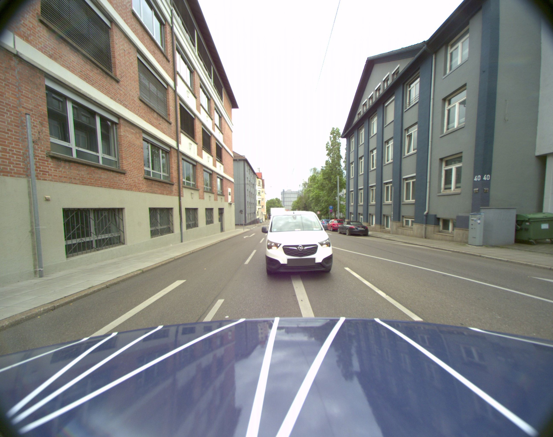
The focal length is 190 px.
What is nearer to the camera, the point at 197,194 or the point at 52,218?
the point at 52,218

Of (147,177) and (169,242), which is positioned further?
(169,242)

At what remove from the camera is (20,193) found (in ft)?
16.0

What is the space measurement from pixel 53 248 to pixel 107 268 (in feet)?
5.07

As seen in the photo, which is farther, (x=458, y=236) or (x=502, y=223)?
(x=458, y=236)

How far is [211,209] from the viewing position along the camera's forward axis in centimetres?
1967

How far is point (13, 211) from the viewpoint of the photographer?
4.75 meters

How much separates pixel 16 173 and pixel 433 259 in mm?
13449

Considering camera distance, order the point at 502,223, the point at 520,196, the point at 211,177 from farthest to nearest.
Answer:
the point at 211,177, the point at 520,196, the point at 502,223

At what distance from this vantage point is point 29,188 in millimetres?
4909

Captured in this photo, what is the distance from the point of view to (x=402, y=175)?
16212 millimetres

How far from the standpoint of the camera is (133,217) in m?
8.67

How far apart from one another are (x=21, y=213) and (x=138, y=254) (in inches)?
174

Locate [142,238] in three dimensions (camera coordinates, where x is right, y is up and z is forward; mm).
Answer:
(-6430, -852, 9251)

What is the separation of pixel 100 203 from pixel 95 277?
290 cm

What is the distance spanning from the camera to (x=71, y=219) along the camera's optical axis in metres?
6.19

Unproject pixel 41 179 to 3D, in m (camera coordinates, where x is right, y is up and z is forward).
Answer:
(-6.50, 1.14, 5.35)

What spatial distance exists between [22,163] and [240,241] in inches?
429

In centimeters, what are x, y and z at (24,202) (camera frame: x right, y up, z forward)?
(-646, 45, 495)

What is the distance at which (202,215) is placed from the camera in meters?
16.6

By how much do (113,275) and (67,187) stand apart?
3098 millimetres

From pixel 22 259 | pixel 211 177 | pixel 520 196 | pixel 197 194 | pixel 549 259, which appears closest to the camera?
pixel 22 259

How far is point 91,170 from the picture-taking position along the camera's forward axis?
679 cm
